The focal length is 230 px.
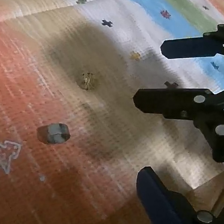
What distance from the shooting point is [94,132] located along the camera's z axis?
0.603ft

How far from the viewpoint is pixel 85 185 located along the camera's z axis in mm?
157

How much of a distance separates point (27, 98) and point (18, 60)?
0.046 meters

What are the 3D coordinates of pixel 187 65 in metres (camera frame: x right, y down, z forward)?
(0.104, -0.060, 0.288)

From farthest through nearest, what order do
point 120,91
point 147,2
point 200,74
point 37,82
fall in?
point 147,2 → point 200,74 → point 120,91 → point 37,82

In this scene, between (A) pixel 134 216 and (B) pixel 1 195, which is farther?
(A) pixel 134 216

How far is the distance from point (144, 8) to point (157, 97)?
9.75 inches

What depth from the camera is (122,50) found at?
25.5 centimetres

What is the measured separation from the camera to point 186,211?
0.081m

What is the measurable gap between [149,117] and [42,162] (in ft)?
0.357

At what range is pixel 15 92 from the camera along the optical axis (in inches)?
6.93

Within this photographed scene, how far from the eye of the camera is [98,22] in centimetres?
27.0

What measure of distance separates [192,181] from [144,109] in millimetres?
96

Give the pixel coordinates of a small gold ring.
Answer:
[88, 80]

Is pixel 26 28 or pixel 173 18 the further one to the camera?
pixel 173 18

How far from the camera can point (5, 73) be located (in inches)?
7.18

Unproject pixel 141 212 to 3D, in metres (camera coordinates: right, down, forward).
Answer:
(0.027, 0.076, 0.162)

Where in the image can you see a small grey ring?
(52, 132)

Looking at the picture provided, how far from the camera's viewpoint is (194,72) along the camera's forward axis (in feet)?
0.936
